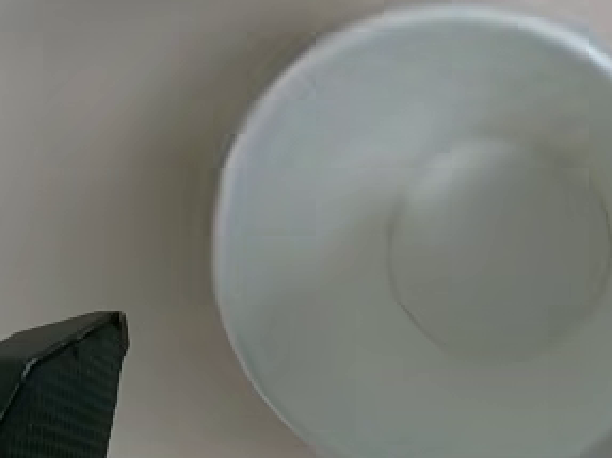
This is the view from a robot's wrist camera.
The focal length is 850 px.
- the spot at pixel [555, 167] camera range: 19.6 centimetres.
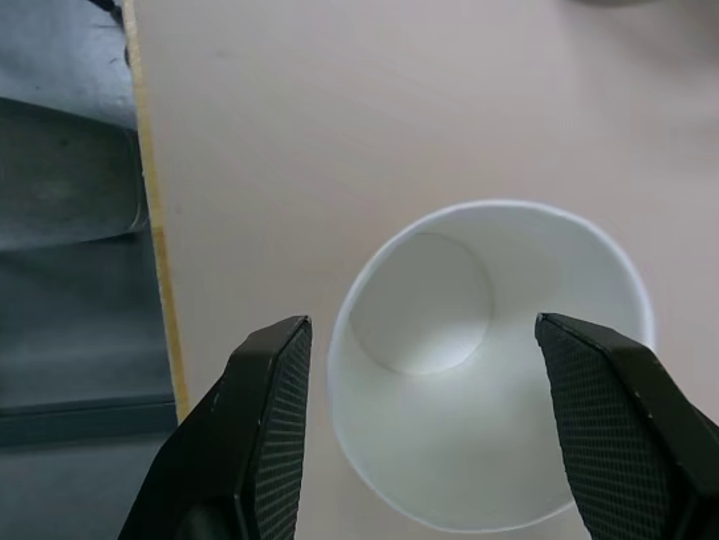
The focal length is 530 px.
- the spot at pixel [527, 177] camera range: 20.3 centimetres.
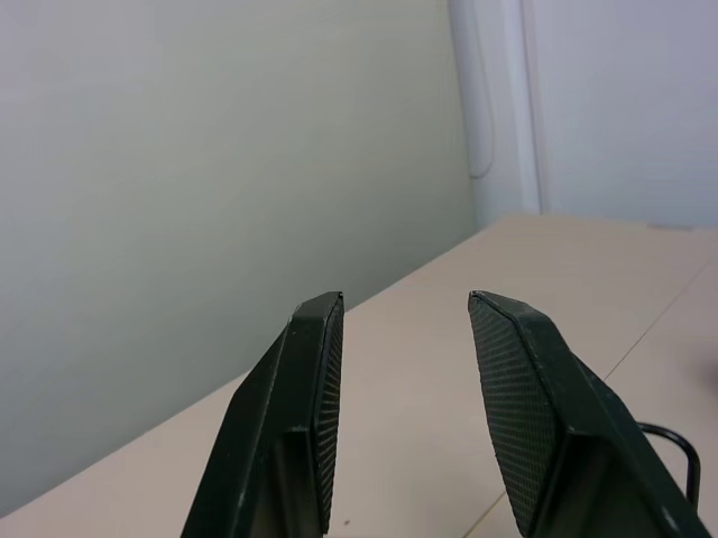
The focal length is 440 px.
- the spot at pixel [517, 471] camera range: 7.4 centimetres.
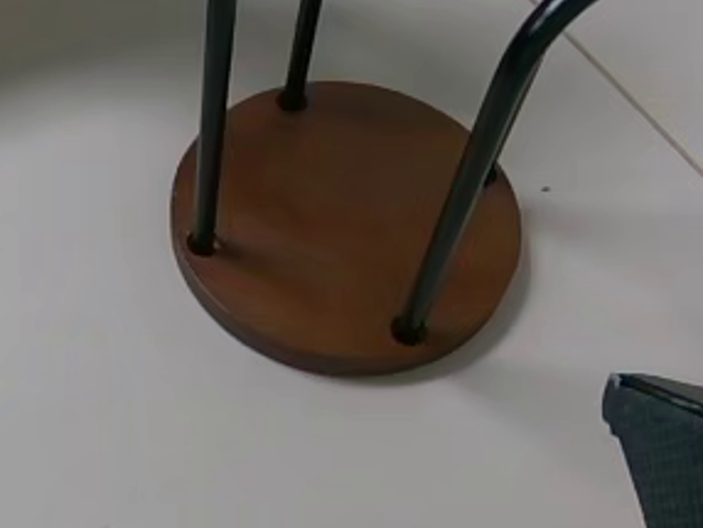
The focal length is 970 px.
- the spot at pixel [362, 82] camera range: 34.2 centimetres.
